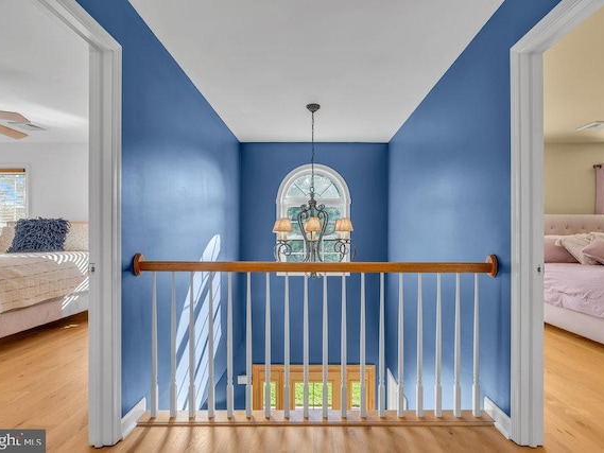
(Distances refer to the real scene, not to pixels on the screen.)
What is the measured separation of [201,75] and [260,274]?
2.66 meters

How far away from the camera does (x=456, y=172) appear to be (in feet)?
7.56

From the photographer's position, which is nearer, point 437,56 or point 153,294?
point 153,294

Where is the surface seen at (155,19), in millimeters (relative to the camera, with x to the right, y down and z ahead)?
(-813, -1153, 1884)

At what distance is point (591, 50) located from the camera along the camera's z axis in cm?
229

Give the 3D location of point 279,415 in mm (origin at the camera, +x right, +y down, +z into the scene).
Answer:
(-121, 1047, 1853)

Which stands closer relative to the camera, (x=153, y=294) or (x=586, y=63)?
(x=153, y=294)

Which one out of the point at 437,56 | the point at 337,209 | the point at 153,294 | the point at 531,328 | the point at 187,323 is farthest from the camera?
the point at 337,209

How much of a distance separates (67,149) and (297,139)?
11.1 feet

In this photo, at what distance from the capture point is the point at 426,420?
1.78m

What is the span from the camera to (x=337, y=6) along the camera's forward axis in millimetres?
1778

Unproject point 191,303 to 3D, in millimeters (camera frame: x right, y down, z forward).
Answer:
(-601, 423, 1843)

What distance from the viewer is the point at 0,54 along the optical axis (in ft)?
8.10

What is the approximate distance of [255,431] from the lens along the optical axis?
172 centimetres

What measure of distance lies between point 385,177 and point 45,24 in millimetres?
3888

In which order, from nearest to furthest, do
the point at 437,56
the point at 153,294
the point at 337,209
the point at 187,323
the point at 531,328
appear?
the point at 531,328
the point at 153,294
the point at 437,56
the point at 187,323
the point at 337,209

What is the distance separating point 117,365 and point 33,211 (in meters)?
4.70

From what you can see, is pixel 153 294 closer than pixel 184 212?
Yes

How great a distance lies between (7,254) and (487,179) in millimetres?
4828

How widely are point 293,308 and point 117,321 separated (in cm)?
326

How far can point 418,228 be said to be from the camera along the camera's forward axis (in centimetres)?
327

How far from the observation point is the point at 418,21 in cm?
188

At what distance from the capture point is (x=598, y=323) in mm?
2977
